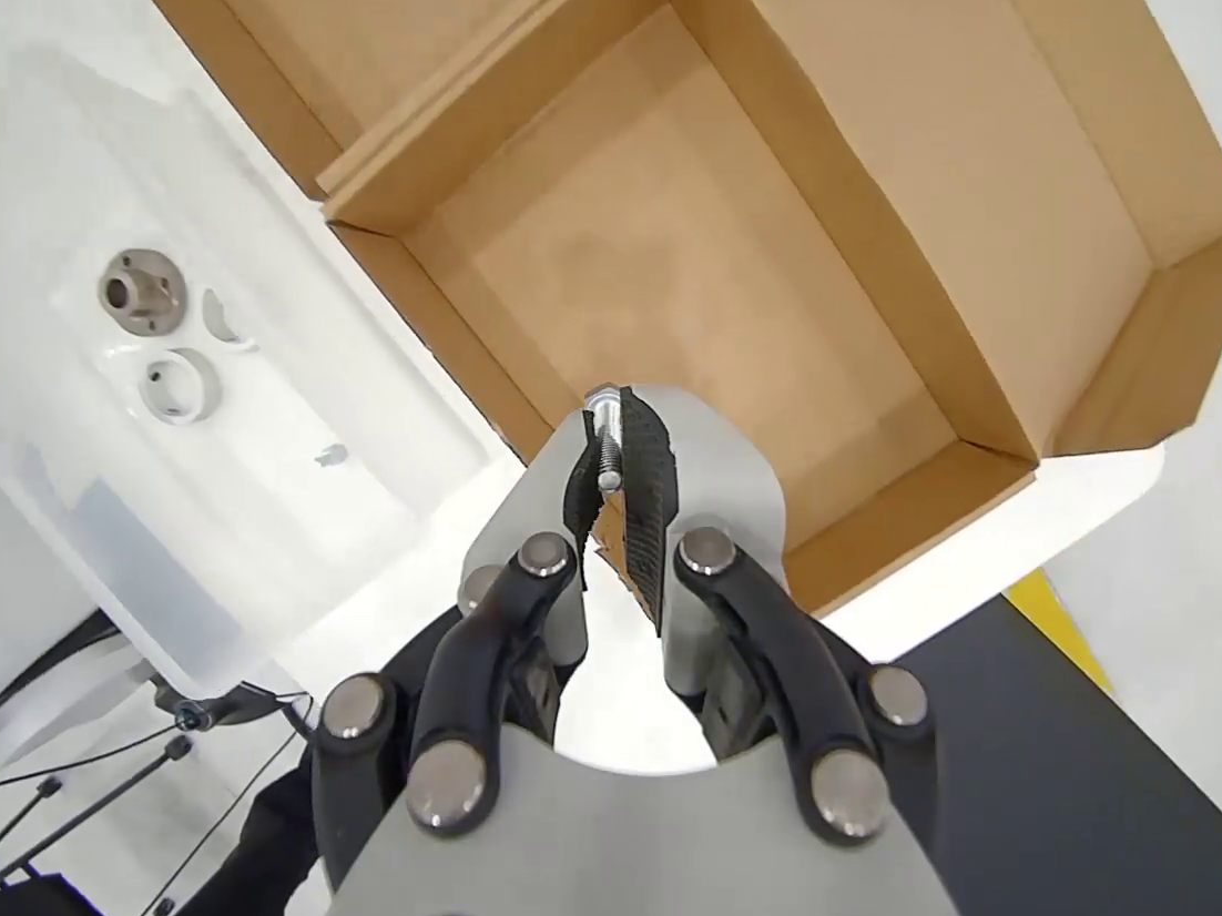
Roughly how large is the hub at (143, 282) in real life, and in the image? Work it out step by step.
True span ≈ 5.5 cm
Edges: (143, 248), (143, 336)
Span in the image = 336 - 248 = 88 px
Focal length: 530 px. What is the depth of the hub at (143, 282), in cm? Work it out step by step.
Depth = focal length · true span / span in the image = 530 · 5.5 / 88 = 33.1 cm
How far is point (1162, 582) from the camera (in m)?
1.106
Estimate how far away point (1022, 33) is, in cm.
29.8
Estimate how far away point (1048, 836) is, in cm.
62.3
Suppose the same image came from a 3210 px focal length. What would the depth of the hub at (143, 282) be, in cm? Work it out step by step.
Depth = focal length · true span / span in the image = 3210 · 5.5 / 88 = 200.6 cm
